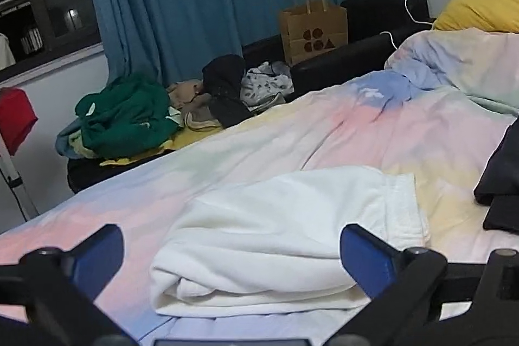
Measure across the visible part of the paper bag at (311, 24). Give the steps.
Actual size ≈ 33.4 cm
Edges: (280, 37), (346, 11)
Size in pixels = √((346 − 280)² + (37 − 11)²) = 71 px
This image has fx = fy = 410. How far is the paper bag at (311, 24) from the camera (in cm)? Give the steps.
Depth = focal length × actual size / size in pixels = 410 × 33.4 / 71 = 192.9 cm
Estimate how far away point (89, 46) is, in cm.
182.1
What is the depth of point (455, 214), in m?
0.482
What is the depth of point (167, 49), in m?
1.857
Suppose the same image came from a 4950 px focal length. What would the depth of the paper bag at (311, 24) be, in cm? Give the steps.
Depth = focal length × actual size / size in pixels = 4950 × 33.4 / 71 = 2328.6 cm
